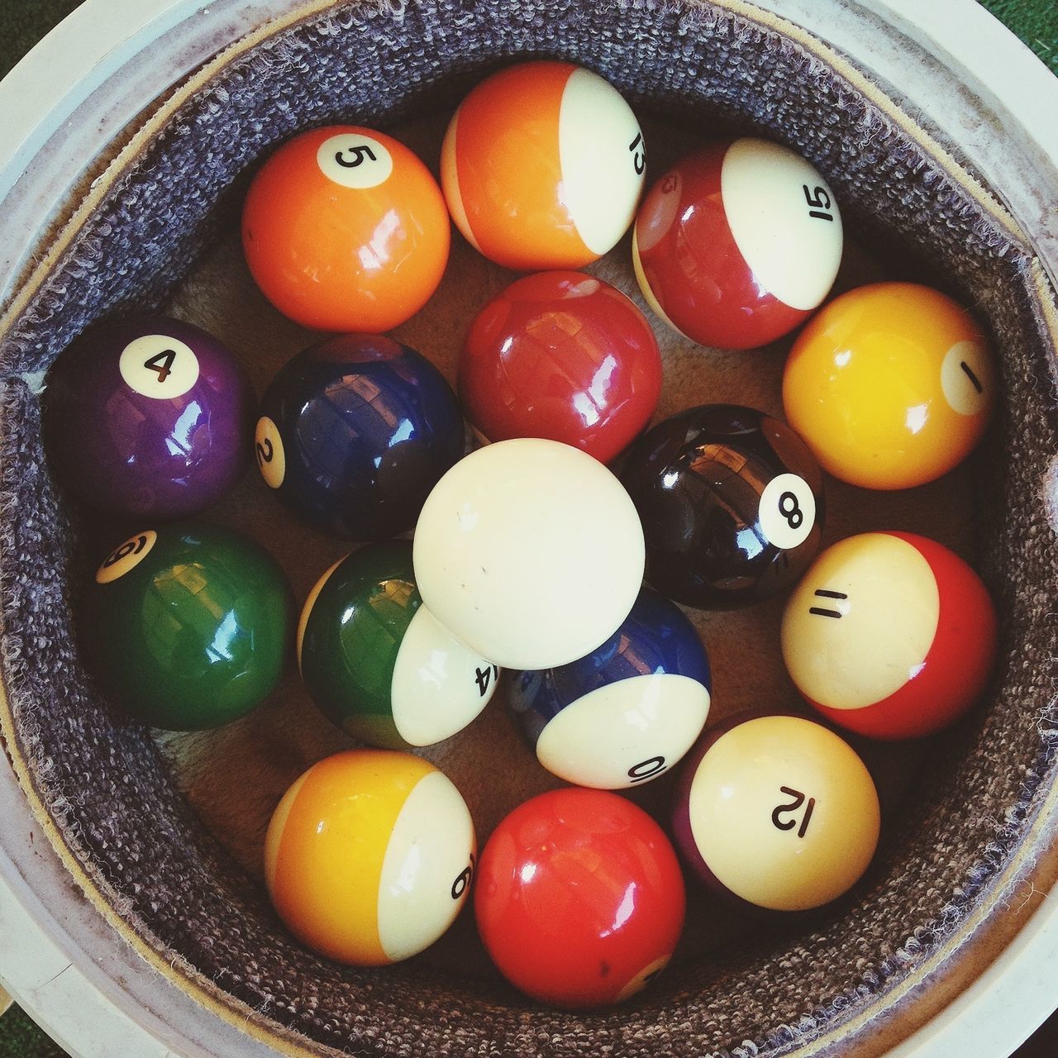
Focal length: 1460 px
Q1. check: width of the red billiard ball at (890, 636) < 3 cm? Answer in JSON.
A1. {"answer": false}

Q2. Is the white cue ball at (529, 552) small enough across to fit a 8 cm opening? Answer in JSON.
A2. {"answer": true}

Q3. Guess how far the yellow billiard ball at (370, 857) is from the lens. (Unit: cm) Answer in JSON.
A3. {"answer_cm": 37.7}

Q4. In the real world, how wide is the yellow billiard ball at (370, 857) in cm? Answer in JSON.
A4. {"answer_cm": 5.7}

